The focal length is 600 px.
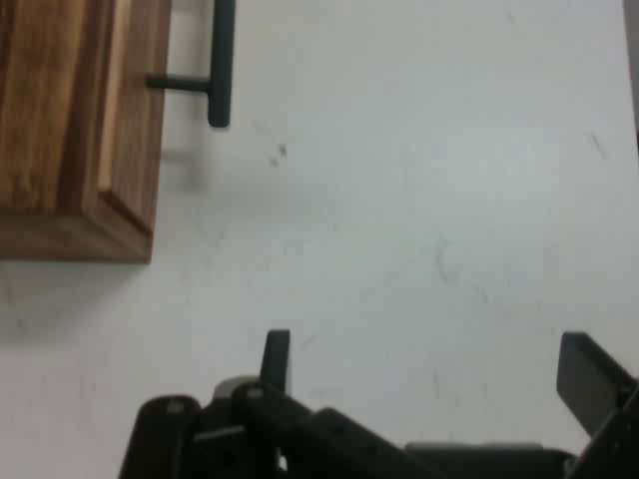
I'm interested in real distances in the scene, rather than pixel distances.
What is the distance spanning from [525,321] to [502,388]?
0.050m

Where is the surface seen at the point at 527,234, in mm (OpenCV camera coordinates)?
(151, -3, 441)

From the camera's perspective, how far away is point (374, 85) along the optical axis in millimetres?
464

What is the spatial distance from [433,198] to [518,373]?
13.7cm

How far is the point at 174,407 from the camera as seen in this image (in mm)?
121

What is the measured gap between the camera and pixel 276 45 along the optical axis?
47.1 centimetres

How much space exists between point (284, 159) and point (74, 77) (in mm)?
167

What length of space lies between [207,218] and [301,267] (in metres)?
0.078

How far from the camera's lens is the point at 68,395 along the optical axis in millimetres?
411

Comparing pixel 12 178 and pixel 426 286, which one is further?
pixel 426 286

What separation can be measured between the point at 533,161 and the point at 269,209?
0.656ft

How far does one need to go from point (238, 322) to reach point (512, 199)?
0.719 ft

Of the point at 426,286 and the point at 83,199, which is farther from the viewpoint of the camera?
the point at 426,286

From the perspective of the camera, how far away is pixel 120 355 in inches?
16.43

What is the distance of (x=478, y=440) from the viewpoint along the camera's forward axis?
41.0 centimetres

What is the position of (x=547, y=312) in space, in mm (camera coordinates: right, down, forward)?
(160, 52, 429)

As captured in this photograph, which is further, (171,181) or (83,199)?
(171,181)

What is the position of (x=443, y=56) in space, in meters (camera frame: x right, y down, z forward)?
(0.096, -0.142, 0.471)

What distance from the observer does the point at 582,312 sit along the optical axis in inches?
16.92

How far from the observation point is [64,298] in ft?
1.393

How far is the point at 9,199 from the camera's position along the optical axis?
0.994 ft
